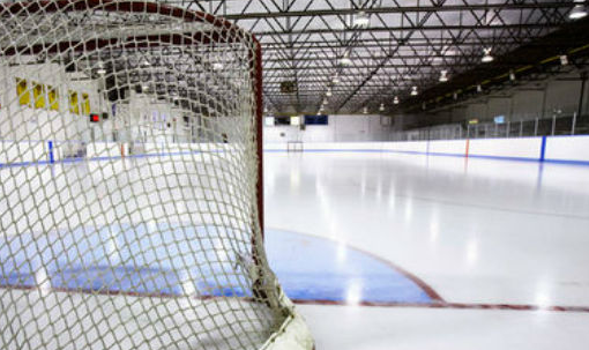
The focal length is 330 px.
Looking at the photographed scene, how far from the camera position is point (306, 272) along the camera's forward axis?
2.39 metres

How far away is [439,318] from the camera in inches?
70.7

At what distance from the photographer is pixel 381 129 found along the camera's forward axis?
36.6 metres

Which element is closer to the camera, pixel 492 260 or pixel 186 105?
pixel 186 105

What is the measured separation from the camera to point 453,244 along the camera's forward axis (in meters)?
3.03

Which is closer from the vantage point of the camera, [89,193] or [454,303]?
[454,303]

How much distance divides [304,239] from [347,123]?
33758mm

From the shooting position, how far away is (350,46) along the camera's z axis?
13.5 meters

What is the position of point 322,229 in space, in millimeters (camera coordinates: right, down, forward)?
(293, 566, 3457)

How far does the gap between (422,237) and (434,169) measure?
862 centimetres

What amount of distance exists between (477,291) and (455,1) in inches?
470

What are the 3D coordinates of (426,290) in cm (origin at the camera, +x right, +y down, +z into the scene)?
(84, 73, 212)

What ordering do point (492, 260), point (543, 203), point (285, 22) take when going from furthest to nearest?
point (285, 22) > point (543, 203) > point (492, 260)

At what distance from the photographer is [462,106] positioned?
31.0m

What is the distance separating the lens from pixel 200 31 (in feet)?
5.82

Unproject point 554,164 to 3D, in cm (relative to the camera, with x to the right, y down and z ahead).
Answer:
(1018, -43, 1301)

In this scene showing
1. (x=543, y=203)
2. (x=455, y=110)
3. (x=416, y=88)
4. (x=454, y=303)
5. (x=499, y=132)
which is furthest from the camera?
(x=455, y=110)

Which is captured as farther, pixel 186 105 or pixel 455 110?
pixel 455 110

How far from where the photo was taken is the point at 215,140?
157 cm

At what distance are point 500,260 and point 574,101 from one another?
23.8 metres

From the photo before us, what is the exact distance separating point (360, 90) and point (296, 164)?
15171 mm

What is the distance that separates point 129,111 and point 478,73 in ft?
72.5

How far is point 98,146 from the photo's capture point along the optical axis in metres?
2.07
